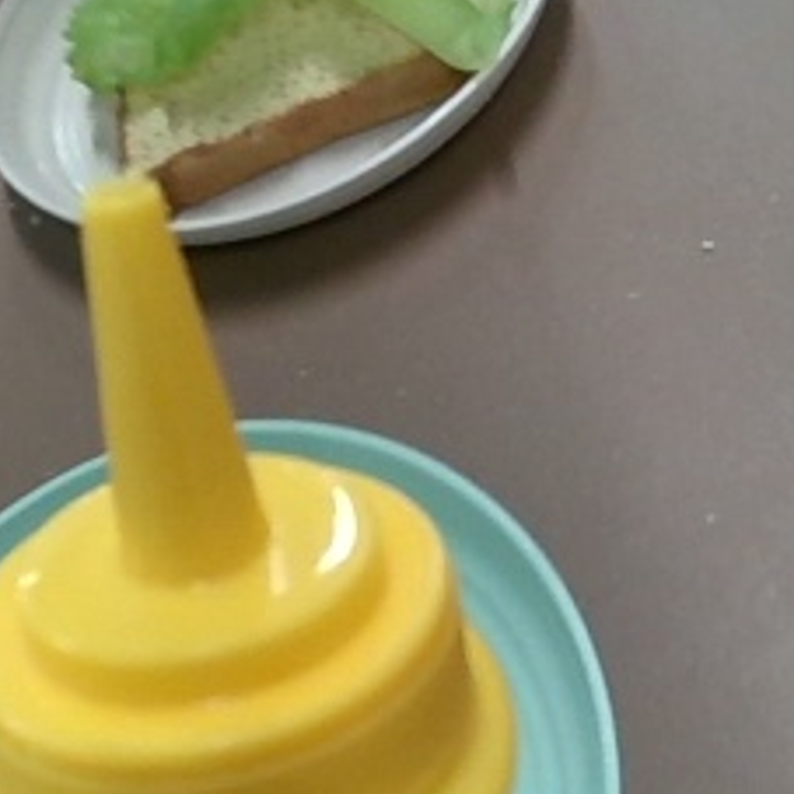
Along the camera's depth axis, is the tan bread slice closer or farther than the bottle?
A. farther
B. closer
A. farther
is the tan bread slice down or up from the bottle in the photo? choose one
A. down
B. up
B. up
